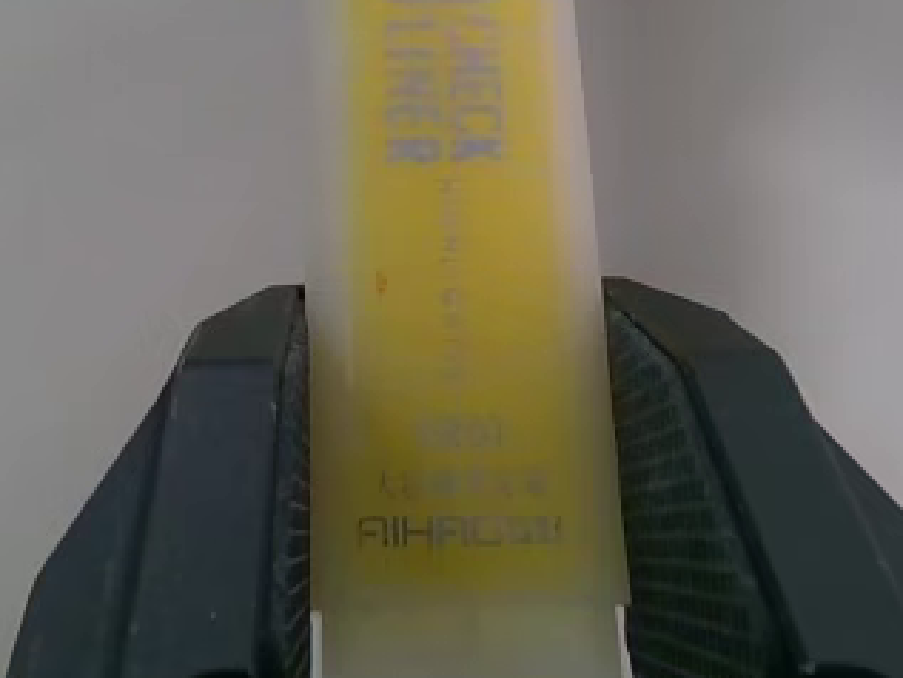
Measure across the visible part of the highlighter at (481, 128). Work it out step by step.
Physical size ≈ 2.2 cm
Edge pixels: (318, 130), (585, 127)
Apparent size = √((585 − 318)² + (130 − 127)²) = 267 px
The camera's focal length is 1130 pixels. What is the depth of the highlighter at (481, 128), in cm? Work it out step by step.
Distance from the camera = focal length × physical size / apparent size = 1130 × 2.2 / 267 = 9.3 cm
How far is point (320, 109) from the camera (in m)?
0.094
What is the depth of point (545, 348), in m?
0.086
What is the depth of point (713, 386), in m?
0.072
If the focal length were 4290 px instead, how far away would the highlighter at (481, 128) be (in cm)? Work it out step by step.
Distance from the camera = focal length × physical size / apparent size = 4290 × 2.2 / 267 = 35.3 cm
